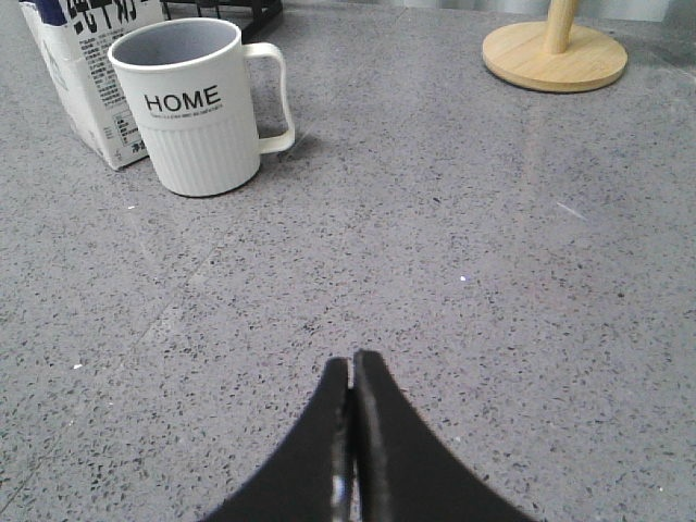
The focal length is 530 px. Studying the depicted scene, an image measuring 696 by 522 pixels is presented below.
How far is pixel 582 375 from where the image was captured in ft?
0.809

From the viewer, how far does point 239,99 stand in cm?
33.7

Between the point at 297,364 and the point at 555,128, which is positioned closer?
the point at 297,364

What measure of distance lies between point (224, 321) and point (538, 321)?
16.3 cm

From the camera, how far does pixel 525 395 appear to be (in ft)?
0.789

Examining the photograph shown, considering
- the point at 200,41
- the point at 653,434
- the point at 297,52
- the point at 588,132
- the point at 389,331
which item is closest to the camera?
the point at 653,434

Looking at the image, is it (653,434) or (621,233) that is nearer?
(653,434)

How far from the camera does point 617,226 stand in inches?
12.66

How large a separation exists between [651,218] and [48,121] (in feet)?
1.593

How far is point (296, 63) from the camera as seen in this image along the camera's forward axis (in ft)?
1.752

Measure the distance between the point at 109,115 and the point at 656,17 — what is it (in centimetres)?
53.1

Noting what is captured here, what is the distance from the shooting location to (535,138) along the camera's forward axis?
39.9 centimetres

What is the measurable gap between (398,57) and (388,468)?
0.507 meters

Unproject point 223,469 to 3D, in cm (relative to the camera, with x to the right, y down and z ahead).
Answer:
(-5.4, 9.1, 22.3)

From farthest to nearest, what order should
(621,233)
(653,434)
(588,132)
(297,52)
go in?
(297,52)
(588,132)
(621,233)
(653,434)

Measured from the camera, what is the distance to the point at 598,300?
28.0 cm

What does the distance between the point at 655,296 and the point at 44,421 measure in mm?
305

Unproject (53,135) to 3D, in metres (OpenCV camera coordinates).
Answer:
(-0.253, -0.097, 0.455)

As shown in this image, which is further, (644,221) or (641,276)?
(644,221)

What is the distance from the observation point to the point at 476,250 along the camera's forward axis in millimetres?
313

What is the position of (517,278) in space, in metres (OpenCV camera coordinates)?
(0.091, 0.016, 0.294)

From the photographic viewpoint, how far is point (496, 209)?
1.117ft
